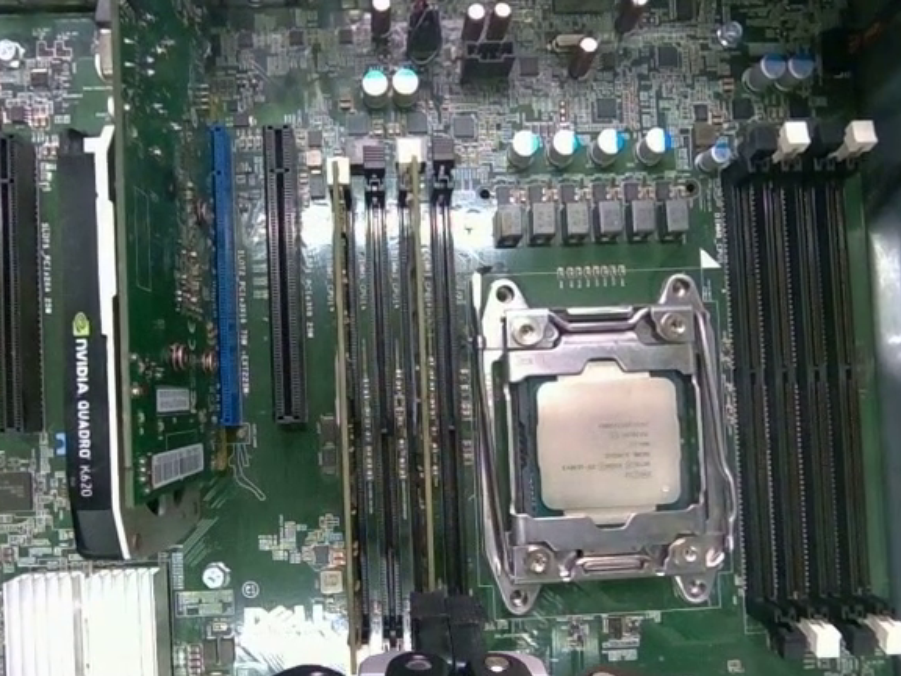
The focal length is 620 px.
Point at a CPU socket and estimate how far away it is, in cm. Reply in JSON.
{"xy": [607, 443], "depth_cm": 18.7}
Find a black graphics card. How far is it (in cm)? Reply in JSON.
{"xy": [88, 313], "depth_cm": 12.3}
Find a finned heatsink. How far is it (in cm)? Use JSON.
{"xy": [80, 634], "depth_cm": 17.9}
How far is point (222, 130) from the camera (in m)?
0.187
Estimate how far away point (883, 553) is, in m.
0.194
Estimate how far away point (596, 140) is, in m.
0.191
